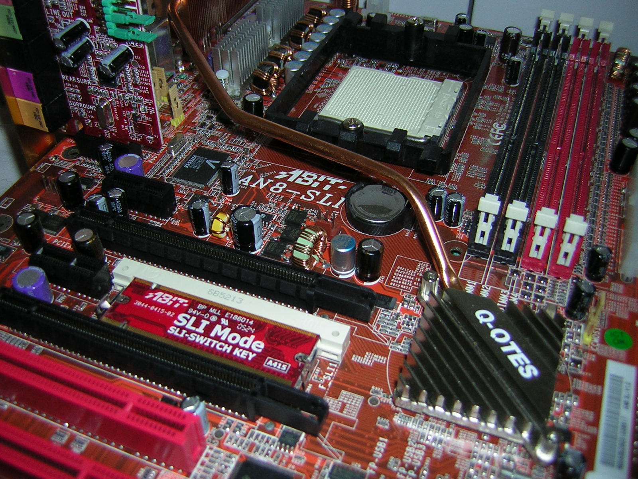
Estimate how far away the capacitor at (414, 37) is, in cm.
31.0
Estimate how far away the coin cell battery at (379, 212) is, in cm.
24.0
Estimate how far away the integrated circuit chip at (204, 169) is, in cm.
25.9
